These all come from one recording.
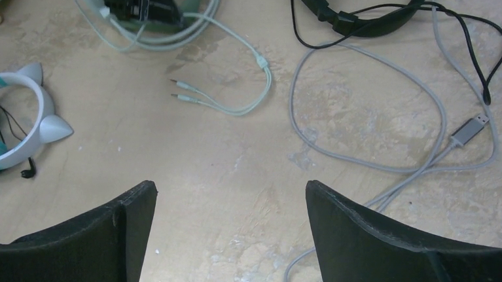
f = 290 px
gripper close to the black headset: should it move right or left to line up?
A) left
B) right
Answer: B)
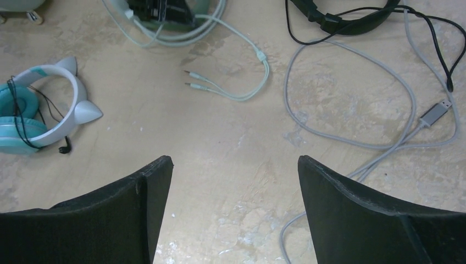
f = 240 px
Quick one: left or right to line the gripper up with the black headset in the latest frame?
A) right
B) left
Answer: A)
